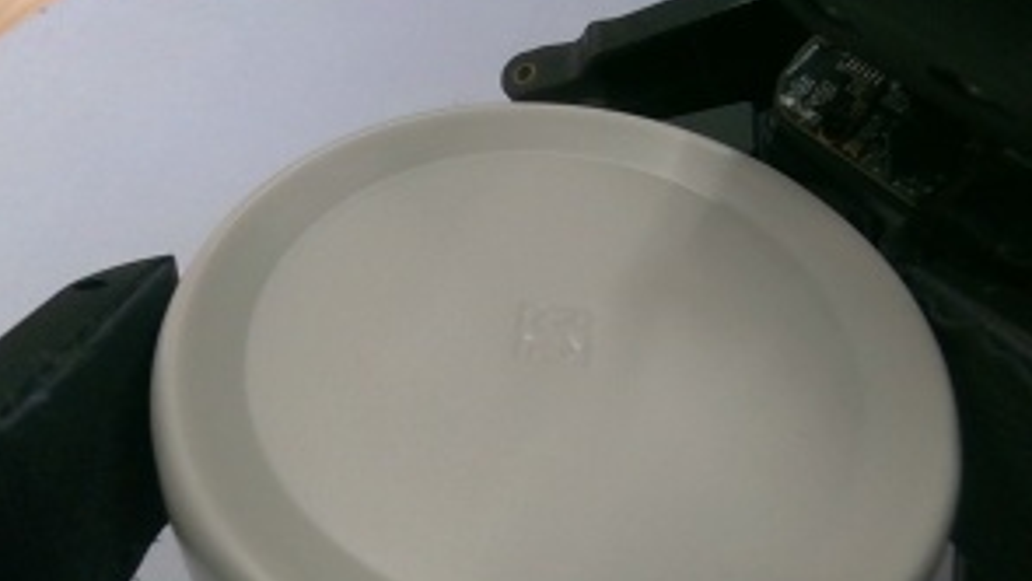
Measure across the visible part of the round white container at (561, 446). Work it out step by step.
Physical size ≈ 7.2 cm
Opposite edges: (159, 446), (956, 446)
Size in pixels = 956 − 159 = 797 px
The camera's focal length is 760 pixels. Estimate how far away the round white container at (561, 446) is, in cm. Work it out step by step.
Distance = focal length × physical size / size in pixels = 760 × 7.2 / 797 = 6.9 cm
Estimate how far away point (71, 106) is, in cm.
35.1
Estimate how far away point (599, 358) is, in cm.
7.3
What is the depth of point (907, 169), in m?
0.101
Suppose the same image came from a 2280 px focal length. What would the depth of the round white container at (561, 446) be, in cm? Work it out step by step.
Distance = focal length × physical size / size in pixels = 2280 × 7.2 / 797 = 20.6 cm
